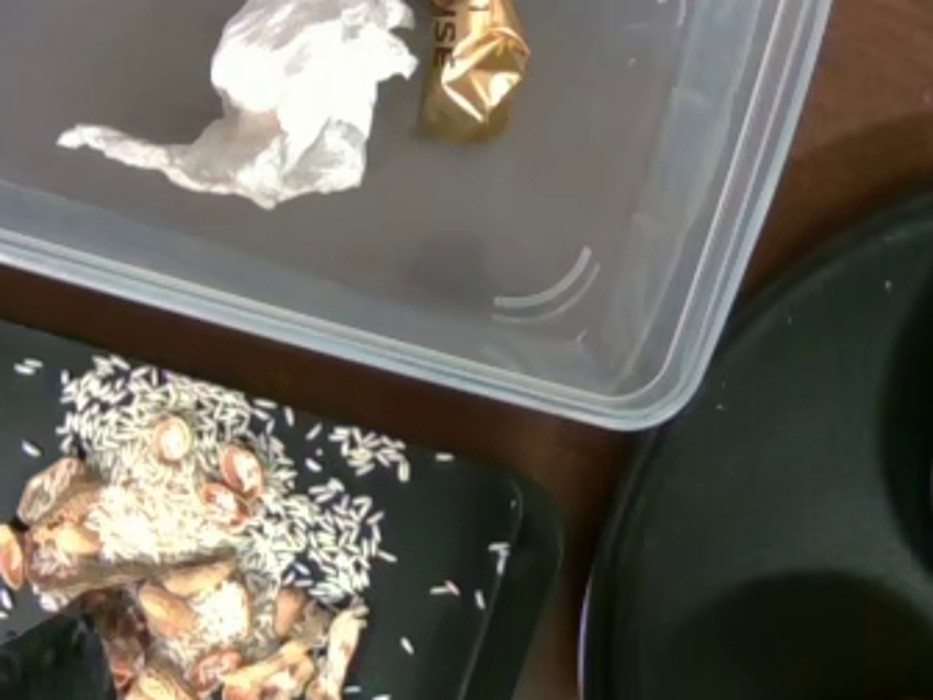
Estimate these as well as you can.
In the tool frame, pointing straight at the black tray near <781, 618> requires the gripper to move down.
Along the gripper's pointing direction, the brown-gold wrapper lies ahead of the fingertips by 22.7 centimeters.
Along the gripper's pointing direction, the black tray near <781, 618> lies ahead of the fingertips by 19.6 centimeters.
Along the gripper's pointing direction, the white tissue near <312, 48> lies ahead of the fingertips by 20.1 centimeters.
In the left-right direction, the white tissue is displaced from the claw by 7.1 centimeters left.
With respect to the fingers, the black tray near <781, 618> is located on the right.
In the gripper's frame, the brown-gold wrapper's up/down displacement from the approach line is 3.3 centimeters up.
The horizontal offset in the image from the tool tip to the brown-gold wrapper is 2.5 centimeters left.
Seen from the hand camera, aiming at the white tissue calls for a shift up.
